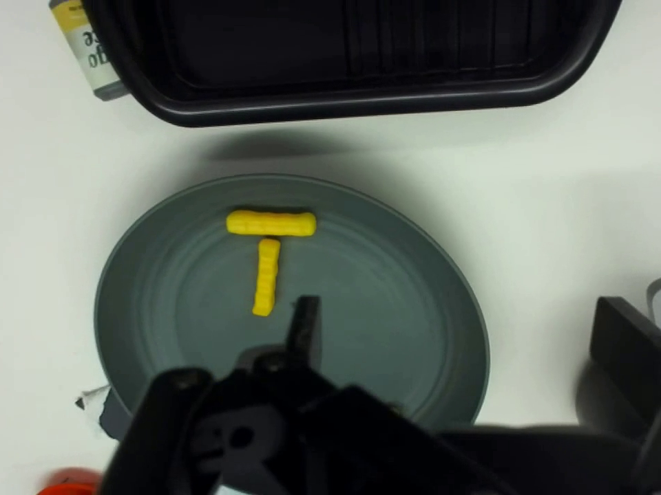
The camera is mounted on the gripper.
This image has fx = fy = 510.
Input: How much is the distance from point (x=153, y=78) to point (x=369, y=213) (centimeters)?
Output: 13.8
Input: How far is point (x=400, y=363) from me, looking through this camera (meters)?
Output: 0.346
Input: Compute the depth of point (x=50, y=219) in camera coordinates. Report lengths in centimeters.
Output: 34.6
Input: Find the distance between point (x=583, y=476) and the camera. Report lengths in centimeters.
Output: 8.2
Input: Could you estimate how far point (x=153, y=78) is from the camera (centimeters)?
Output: 27.8
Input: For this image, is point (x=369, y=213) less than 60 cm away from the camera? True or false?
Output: true
